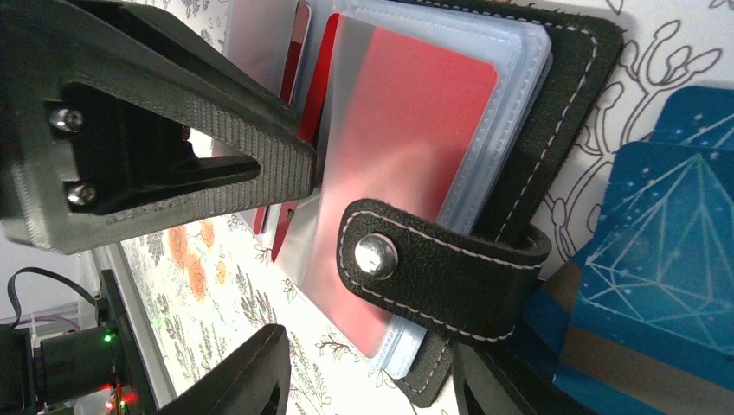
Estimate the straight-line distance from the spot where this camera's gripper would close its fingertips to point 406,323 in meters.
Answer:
0.010

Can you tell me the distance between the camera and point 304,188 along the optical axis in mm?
110

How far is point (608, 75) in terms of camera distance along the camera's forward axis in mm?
69

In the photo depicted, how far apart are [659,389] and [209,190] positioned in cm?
11.3

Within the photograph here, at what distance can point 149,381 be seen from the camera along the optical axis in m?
0.333

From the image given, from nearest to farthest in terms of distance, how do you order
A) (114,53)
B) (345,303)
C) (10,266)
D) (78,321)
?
(114,53)
(345,303)
(10,266)
(78,321)

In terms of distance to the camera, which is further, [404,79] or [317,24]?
[317,24]

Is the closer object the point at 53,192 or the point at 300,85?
the point at 53,192

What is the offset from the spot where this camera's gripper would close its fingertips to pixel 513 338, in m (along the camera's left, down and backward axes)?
(-0.031, -0.005, 0.011)

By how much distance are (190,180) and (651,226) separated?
0.395ft

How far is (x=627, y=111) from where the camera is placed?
6.9 centimetres

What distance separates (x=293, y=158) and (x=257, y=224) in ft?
0.176

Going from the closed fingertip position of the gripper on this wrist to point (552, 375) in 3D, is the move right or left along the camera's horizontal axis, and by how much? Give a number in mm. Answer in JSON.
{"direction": "right", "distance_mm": 37}

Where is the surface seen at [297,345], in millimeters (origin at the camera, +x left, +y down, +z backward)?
(30, 57, -157)

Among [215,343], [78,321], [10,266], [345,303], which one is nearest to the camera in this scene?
[345,303]

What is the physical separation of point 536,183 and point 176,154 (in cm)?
12.0

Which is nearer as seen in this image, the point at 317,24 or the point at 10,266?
the point at 317,24

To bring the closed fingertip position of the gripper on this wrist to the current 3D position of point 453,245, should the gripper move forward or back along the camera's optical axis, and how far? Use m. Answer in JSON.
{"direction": "back", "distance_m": 0.025}

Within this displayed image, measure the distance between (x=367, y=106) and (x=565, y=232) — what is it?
57 millimetres

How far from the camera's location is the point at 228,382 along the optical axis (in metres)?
0.063

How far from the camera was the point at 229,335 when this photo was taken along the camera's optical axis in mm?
207

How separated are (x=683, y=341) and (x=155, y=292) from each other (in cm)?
34.6

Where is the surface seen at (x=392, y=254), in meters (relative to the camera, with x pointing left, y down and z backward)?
(-0.005, 0.009, -0.075)

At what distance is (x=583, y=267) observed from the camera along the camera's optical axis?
0.072m

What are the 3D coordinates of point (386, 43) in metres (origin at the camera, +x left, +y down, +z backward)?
(-0.004, -0.042, -0.093)

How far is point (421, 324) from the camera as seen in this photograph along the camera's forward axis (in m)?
0.076

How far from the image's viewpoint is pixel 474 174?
8.0 cm
